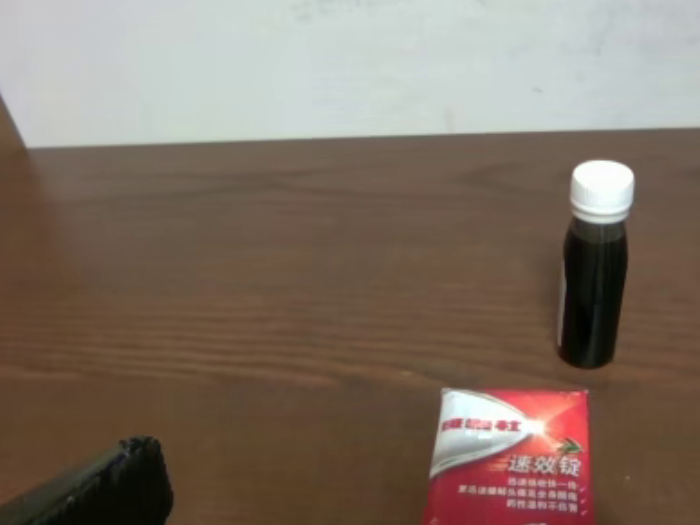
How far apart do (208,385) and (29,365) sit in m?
0.12

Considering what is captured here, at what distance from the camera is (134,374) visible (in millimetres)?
372

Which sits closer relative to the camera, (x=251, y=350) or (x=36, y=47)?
(x=251, y=350)

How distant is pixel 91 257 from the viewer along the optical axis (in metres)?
0.49

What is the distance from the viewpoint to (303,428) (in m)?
0.32

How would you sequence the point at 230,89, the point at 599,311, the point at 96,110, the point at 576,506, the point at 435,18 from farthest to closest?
the point at 96,110 > the point at 230,89 > the point at 435,18 > the point at 599,311 > the point at 576,506

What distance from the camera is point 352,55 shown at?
561 mm

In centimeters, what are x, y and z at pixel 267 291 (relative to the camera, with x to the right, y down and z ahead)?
(-5.5, 2.0, 42.0)

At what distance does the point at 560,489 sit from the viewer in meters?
0.20

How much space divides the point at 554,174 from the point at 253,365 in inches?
12.05

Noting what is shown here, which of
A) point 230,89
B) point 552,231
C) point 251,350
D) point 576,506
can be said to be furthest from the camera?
point 230,89

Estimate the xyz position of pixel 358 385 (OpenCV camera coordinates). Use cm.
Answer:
(0.6, 6.9, 33.5)

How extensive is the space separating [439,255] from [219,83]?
1.047 feet

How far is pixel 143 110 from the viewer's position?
644 millimetres

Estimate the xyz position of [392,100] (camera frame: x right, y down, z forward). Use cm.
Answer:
(4.3, -16.1, 57.8)

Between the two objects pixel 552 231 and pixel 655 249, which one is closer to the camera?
pixel 655 249

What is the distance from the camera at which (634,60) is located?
0.51m

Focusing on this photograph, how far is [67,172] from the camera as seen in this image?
0.64 m

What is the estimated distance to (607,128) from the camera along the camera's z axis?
0.55m

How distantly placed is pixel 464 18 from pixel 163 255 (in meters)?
0.33

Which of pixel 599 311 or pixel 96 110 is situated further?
pixel 96 110

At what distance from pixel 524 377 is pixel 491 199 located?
0.20 m

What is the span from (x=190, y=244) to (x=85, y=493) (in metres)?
0.42
